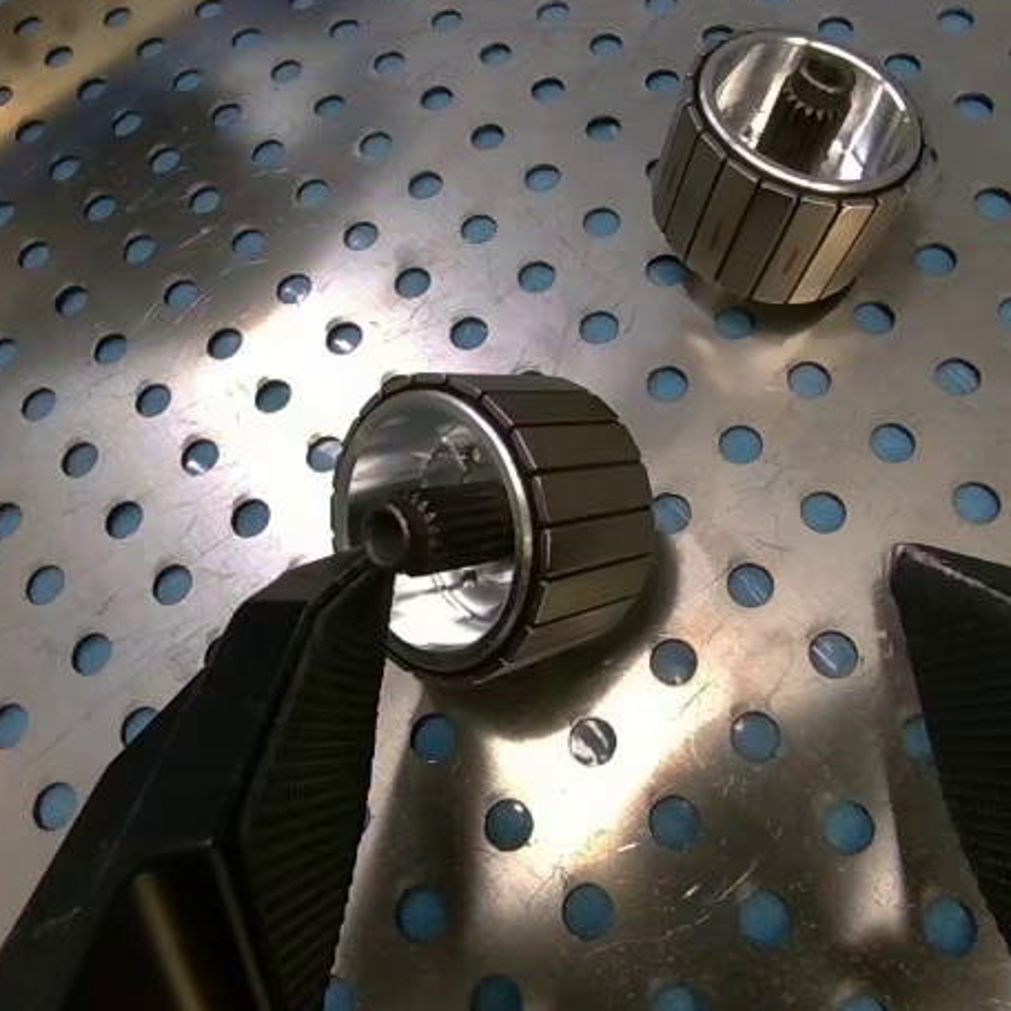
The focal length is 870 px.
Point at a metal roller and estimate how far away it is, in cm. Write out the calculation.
Pixel: (797, 143)
Edge pixels: (725, 289), (837, 50)
Size in pixels = √((837 - 725)² + (289 - 50)²) = 264 px
Actual size ≈ 3.4 cm
Depth = focal length · actual size / size in pixels = 870 · 3.4 / 264 = 11.2 cm
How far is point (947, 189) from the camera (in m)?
0.134
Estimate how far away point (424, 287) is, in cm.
14.0
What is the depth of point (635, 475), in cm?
10.2
